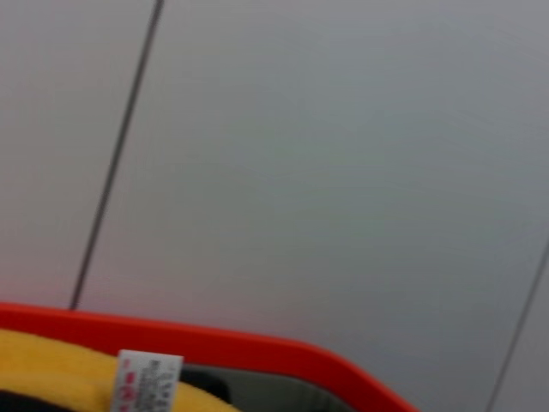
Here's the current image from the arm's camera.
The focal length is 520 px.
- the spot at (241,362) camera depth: 356 mm.
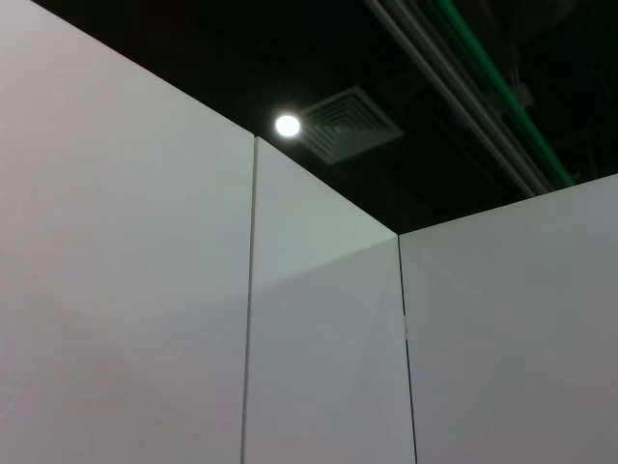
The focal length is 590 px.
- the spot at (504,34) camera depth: 3280 mm.
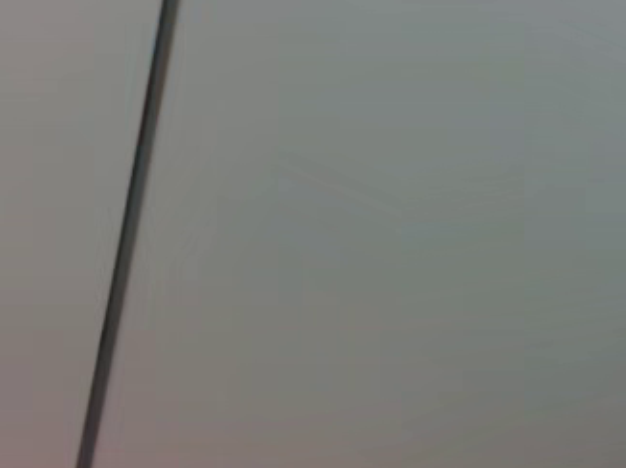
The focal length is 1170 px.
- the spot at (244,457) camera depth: 334 mm.
